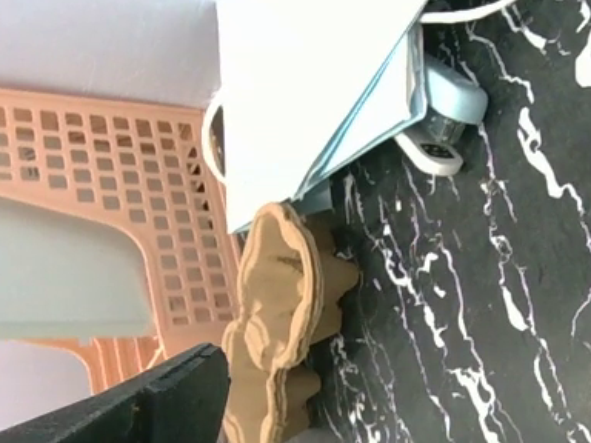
Q: How far from the camera would you say the organiser at pixel (79, 182) is in cm? Don't use digits.
A: sixty-five centimetres
Q: How far from the camera would you say the point at (154, 311) is in cm? Don't use digits.
A: sixty-two centimetres
Q: How far from the camera would you say the point at (562, 297) is in cm? Don't use digits.
A: thirty-one centimetres
Q: How far from the camera would you say the point at (404, 119) is in cm? Don't use digits.
A: thirty-five centimetres
